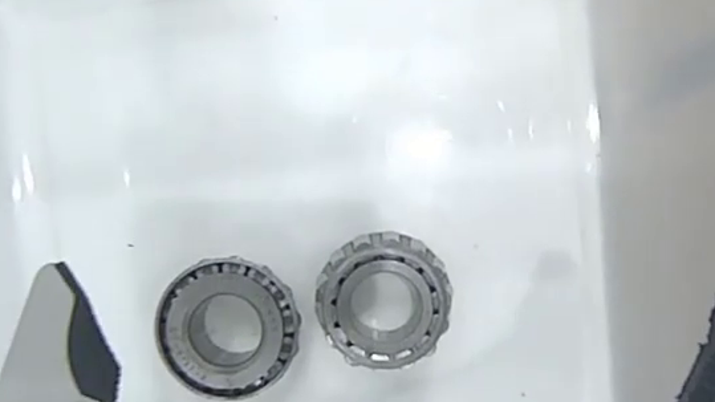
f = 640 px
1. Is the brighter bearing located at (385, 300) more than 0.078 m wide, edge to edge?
nope
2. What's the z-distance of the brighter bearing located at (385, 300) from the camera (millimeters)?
about 177 mm
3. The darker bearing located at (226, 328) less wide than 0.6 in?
nope
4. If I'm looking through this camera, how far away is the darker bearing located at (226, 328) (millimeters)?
about 177 mm
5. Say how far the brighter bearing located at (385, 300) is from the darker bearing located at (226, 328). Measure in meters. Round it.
about 0.04 m
